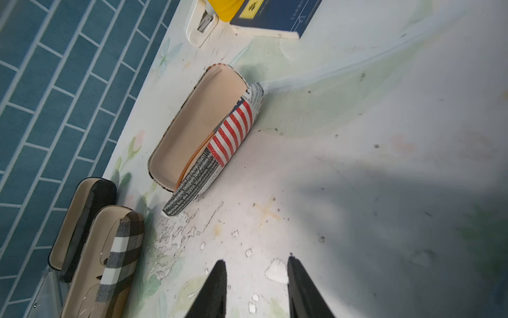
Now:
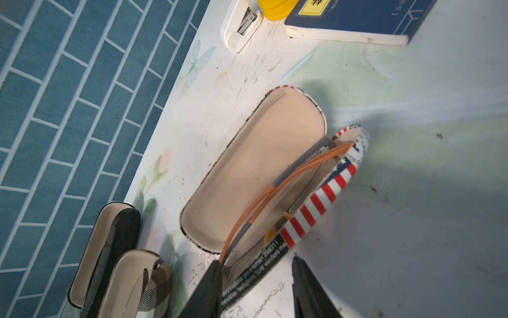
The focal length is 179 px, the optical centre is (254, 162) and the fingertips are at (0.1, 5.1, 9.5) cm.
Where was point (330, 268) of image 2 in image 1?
[250, 182]
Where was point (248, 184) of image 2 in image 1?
[198, 138]
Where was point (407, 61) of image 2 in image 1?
[299, 49]
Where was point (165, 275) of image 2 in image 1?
[138, 217]
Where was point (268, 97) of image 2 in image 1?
[208, 72]
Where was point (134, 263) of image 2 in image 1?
[110, 216]
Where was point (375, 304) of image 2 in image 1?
[271, 194]
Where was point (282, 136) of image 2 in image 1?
[220, 99]
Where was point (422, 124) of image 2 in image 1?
[302, 86]
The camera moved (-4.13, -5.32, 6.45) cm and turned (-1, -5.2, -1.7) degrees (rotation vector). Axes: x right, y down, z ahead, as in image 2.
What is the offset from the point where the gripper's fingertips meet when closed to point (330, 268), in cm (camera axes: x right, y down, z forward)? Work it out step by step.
Match in image 1: (250, 182)
Lens distortion: small
Without the rotation = (250, 182) rotated by (1, 5.2, 1.7) degrees = (266, 179)
Parallax in y = 179 - 268 = -89 px
Pixels from centre = 179 - 162 = 17 px
Depth = (focal length × move down - pixels from centre × move ahead) / parallax = (179 × (-5.32) - 17 × 6.45) / (-89) = (-952.28 - 109.65) / (-89) = -1061.93 / (-89) = 11.9 cm
Right of the camera ≈ 5.1 cm
Down from the camera ≈ 6.6 cm
Offset = (right, down, depth) - fingertips = (5.1, 6.6, 11.9) - (0.1, 5.1, 9.5) = (5.0, 1.5, 2.4) cm
Between the fingers? no
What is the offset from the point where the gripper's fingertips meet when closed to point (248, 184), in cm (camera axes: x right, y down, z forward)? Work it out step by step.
Match in image 1: (198, 138)
Lens distortion: small
Without the rotation = (198, 138) rotated by (1, 5.2, 1.7) degrees = (216, 134)
Parallax in y = 134 - 184 = -50 px
Pixels from centre = 134 - 162 = -28 px
Depth = (focal length × move down - pixels from centre × move ahead) / parallax = (179 × (-5.32) - (-28) × 6.45) / (-50) = (-952.28 - (-180.6)) / (-50) = -771.68 / (-50) = 15.4 cm
Right of the camera = (x - centre x) × depth / focal length = (248 - 254) × 15.4 / 179 = -0.5 cm
Down from the camera = (y - centre y) × depth / focal length = (184 - 162) × 15.4 / 179 = 1.9 cm
Offset = (right, down, depth) - fingertips = (-0.5, 1.9, 15.4) - (0.1, 5.1, 9.5) = (-0.6, -3.2, 5.9) cm
Between the fingers? no
